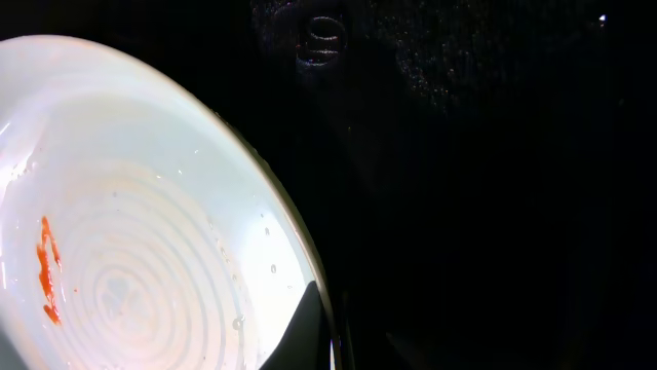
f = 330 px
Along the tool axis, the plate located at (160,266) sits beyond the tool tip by 2 cm.
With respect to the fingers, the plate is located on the left.
